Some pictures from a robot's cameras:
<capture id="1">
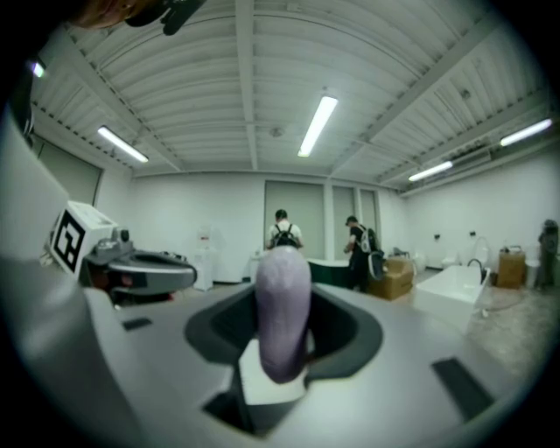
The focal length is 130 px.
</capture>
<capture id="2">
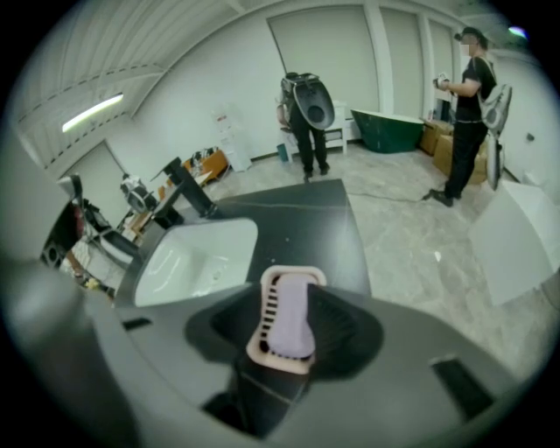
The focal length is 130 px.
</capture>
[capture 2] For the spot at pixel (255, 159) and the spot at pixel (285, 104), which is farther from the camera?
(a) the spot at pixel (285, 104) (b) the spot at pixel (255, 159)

(b)

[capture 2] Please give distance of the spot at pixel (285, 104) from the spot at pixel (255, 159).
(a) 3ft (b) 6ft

(b)

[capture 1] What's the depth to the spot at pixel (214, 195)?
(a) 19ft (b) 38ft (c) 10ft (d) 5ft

(c)

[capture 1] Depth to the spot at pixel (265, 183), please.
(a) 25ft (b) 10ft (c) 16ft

(b)

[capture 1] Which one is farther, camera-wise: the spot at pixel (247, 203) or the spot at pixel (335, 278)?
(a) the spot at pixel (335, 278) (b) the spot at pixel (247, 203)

(b)

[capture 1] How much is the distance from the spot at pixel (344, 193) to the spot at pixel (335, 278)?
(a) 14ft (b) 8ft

(b)

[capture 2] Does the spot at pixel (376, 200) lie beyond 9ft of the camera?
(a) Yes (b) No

(b)

